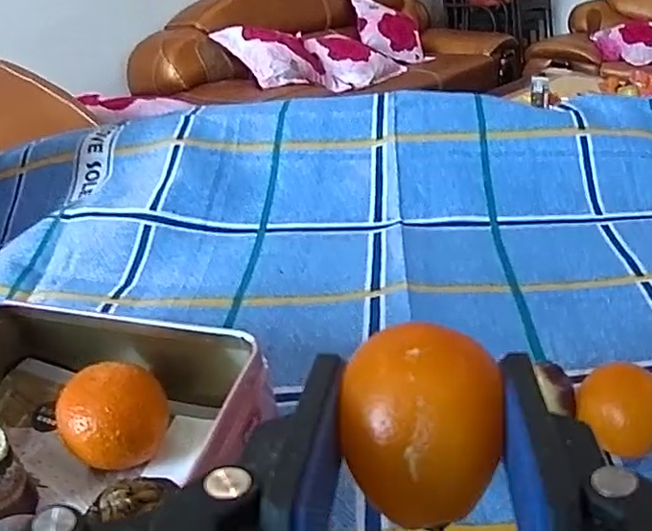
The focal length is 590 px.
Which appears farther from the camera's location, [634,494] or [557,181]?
[557,181]

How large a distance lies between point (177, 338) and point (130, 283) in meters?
0.142

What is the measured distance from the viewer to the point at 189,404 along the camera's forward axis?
0.831ft

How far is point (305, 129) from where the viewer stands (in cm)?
44.6

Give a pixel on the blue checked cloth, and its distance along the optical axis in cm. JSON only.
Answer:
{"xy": [534, 258], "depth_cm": 34.0}

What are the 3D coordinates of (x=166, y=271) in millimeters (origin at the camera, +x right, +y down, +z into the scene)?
(-103, 5, 368)

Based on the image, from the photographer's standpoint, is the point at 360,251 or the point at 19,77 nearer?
the point at 360,251

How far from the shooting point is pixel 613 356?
25.3 cm

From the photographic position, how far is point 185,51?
7.560 feet

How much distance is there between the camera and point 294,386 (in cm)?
26.1

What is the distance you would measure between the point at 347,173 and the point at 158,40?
90.06 inches

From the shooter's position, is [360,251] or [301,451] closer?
[301,451]

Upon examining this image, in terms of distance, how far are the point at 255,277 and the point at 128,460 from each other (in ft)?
0.528

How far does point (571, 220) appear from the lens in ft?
1.236

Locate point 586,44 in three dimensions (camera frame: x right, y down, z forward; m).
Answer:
(1.519, -1.310, 3.054)

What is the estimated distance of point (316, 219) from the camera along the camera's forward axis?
40.0 centimetres

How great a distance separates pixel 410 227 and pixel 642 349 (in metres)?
0.175

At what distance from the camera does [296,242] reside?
0.383 meters
